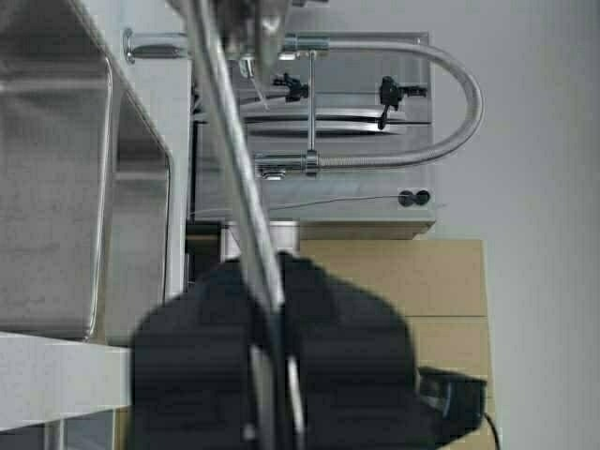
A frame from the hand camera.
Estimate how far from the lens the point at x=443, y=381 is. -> Around 44.2 centimeters.
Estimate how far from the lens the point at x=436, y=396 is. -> Around 44.4 centimeters.
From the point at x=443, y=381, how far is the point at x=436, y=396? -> Around 1.3 centimeters.
